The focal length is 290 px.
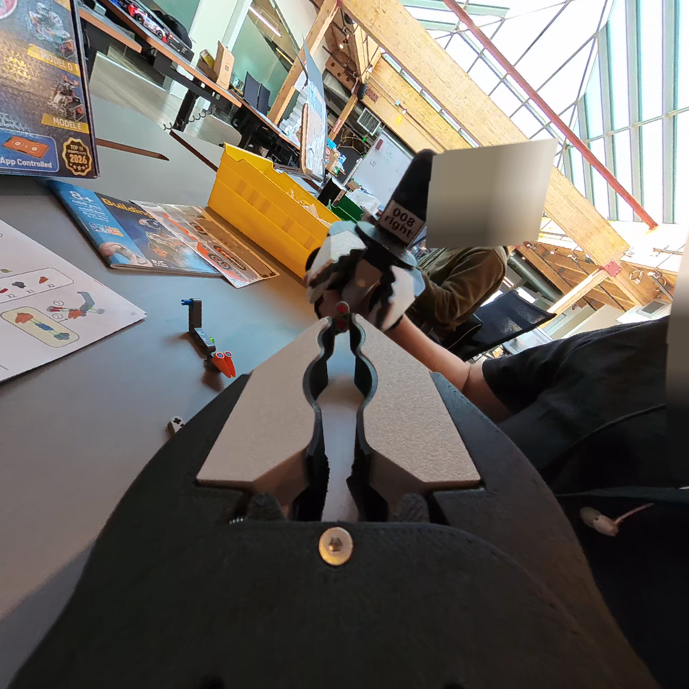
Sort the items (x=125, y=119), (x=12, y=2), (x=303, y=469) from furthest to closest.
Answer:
(x=125, y=119), (x=12, y=2), (x=303, y=469)

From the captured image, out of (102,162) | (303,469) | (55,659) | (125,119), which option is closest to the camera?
(55,659)

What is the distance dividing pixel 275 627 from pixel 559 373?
39.2 cm

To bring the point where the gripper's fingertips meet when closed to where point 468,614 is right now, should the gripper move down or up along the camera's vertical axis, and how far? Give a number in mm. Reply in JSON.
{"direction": "down", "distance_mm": 54}

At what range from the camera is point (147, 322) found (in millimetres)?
239

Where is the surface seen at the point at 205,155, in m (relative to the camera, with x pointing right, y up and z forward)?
(-0.364, 0.496, 0.757)

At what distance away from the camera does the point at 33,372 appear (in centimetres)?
16.3

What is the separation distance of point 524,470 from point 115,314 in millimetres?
274

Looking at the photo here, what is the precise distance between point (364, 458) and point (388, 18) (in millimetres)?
7069

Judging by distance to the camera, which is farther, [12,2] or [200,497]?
[12,2]

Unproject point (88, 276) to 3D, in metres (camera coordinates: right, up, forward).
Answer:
(-0.205, 0.054, 0.232)

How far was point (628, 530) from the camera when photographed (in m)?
0.197

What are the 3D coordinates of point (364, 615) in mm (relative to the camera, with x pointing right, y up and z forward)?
(3, -40, 43)

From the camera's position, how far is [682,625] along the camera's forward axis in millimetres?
159

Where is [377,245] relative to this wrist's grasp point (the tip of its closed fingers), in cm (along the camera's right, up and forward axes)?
(3.2, 7.9, 12.0)

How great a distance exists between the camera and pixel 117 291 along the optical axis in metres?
0.243

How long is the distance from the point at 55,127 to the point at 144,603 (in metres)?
0.374

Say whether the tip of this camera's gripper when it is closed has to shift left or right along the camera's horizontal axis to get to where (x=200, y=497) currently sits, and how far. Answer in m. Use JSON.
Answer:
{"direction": "left", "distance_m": 0.030}

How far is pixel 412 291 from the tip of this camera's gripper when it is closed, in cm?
11.0

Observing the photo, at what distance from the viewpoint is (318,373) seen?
103 mm

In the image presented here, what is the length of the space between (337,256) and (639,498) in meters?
0.270

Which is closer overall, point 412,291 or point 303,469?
point 303,469

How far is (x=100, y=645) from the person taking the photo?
1.59 inches

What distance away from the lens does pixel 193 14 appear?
14.346ft

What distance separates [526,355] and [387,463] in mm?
405

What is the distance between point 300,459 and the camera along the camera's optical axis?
0.069 m
